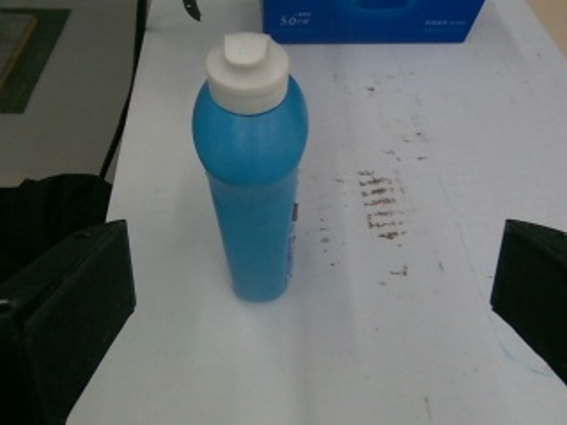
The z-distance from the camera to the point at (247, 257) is 22.5 centimetres.
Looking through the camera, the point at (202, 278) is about 30.0 centimetres away.
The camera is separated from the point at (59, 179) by 47.1 centimetres.
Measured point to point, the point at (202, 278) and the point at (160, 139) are 15.6 centimetres apart.
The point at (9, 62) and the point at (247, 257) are 156.3 centimetres apart.
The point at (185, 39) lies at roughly 45.6 centimetres from the camera.
